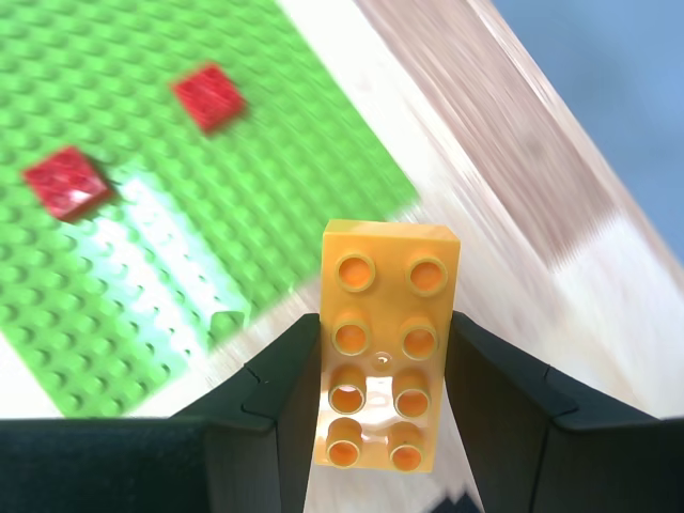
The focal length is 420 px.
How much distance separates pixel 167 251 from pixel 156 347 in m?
0.060

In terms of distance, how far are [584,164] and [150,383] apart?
0.342m

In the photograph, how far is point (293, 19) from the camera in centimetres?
29.5

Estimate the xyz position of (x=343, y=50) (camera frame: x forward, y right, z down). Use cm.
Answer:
(29.9, -0.4, -14.6)

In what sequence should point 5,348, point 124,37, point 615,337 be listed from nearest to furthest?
point 5,348 < point 124,37 < point 615,337

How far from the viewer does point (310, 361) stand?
0.265ft

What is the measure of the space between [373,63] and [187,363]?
0.788 ft

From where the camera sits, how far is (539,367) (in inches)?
2.96

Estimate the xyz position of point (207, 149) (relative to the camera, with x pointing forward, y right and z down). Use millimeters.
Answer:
(274, -92, -70)

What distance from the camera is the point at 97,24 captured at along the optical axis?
0.894 ft

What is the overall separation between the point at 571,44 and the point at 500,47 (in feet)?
0.201

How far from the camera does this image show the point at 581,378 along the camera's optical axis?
303 millimetres

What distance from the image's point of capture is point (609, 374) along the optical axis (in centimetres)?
30.7

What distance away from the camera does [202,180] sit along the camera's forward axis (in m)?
0.272

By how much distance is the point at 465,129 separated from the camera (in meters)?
0.307

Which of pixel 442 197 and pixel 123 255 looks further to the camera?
pixel 442 197

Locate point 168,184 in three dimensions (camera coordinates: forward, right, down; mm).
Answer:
(267, -115, -46)

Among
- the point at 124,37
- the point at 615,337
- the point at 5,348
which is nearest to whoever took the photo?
the point at 5,348

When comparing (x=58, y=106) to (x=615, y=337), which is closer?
(x=58, y=106)

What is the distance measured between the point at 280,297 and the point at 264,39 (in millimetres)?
177

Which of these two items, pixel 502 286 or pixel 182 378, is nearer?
pixel 182 378

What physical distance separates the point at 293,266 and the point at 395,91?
0.146 m

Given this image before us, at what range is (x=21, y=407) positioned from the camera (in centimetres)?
24.7
